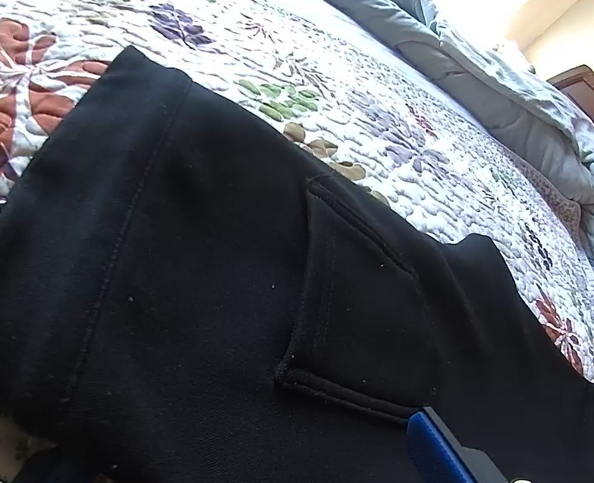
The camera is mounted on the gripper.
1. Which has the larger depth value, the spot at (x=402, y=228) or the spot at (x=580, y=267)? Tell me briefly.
That would be the spot at (x=580, y=267).
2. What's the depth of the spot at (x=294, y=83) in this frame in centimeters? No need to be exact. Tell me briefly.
It's about 35 centimetres away.
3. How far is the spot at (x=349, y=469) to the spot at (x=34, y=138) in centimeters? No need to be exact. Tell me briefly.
The distance is about 20 centimetres.
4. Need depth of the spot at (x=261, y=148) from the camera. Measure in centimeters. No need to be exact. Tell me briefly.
Somewhere near 16 centimetres.
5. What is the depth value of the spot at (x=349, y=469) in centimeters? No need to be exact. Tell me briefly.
It's 11 centimetres away.
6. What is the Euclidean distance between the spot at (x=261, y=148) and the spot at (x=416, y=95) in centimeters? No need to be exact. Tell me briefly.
Roughly 61 centimetres in a straight line.
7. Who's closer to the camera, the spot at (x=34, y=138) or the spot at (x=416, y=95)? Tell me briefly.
Pretty sure it's the spot at (x=34, y=138).
